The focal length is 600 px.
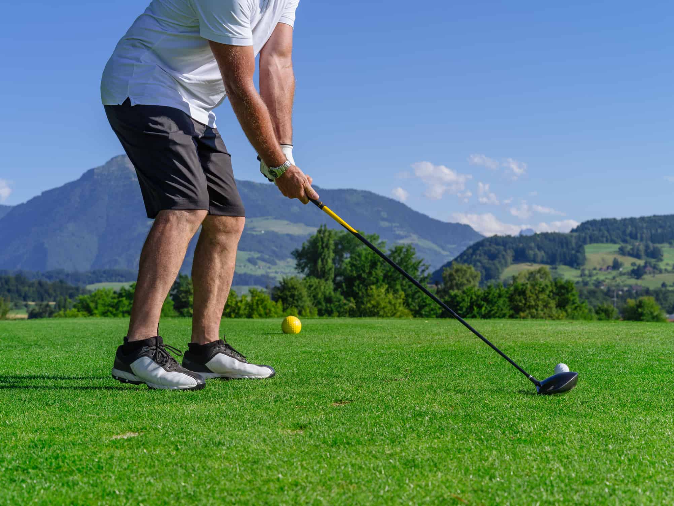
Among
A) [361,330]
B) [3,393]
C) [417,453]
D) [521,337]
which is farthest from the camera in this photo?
[361,330]

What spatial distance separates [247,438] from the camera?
2226 mm

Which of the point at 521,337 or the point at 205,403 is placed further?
the point at 521,337

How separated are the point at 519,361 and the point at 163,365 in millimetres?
2716

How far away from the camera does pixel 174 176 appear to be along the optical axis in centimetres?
352

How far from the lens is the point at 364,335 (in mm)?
7402

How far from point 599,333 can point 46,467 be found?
23.5 feet

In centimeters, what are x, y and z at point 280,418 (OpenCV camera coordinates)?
(-24, 71, 259)

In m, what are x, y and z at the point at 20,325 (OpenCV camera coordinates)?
(-5.42, 1.24, 10.26)

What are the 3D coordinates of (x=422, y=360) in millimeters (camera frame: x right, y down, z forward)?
(670, 844, 4699)

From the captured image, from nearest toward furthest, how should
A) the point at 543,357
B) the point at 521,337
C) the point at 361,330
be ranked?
the point at 543,357
the point at 521,337
the point at 361,330

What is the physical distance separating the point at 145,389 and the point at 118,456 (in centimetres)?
142

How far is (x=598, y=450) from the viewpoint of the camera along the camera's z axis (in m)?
2.11

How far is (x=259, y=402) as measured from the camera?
2.94m

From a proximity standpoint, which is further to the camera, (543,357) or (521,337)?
(521,337)

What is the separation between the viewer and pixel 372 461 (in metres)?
1.95

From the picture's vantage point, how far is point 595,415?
2.67 metres

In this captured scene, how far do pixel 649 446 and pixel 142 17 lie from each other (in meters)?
3.54

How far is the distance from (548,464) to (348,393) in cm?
138

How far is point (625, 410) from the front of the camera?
2811 mm

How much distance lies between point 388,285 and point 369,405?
7489cm

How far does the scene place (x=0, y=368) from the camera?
4.30 meters

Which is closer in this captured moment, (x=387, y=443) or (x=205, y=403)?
(x=387, y=443)
